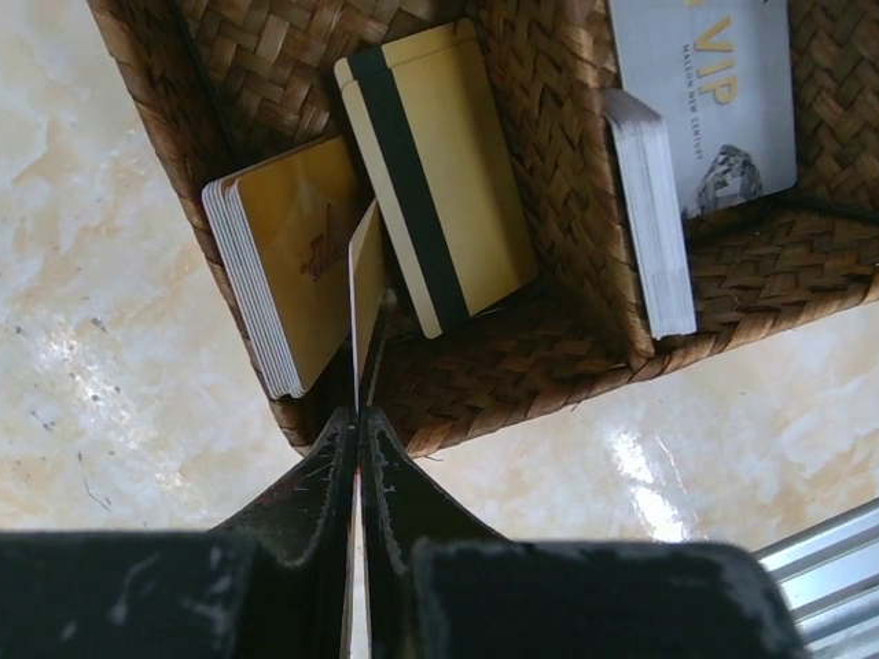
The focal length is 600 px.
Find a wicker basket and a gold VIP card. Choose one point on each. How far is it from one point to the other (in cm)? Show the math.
Wicker basket: at (797, 257), depth ≈ 18.2 cm
Gold VIP card: at (412, 83), depth ≈ 19.0 cm
Offset in the image plane ≈ 13.2 cm
Depth offset = 19.0 - 18.2 = 0.8 cm
Total distance = sqrt(offset in the image plane^2 + depth offset^2) = sqrt(13.2^2 + 0.8^2) = 13.2 cm
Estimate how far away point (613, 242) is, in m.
0.142
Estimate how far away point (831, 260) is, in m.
0.172
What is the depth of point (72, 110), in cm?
19.7
